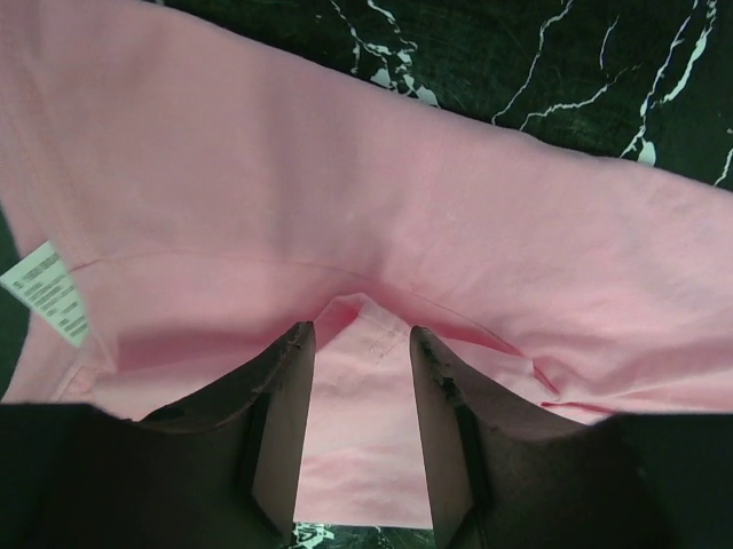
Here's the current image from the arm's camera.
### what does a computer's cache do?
It keeps recently or often used data in fast storage so it can be accessed more quickly.

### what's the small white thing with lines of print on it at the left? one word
Tag

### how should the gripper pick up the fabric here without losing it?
Pinch the raised fold between the fingertips and lift slowly so the soft material doesn't slip out.

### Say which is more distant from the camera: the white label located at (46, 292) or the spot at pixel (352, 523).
the spot at pixel (352, 523)

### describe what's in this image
A two-fingered dark gripper is poised over a pink piece of fabric with a white printed tag, lying on a dark green marble-look surface with white veins.

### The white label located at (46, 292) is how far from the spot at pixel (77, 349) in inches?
1.0 in

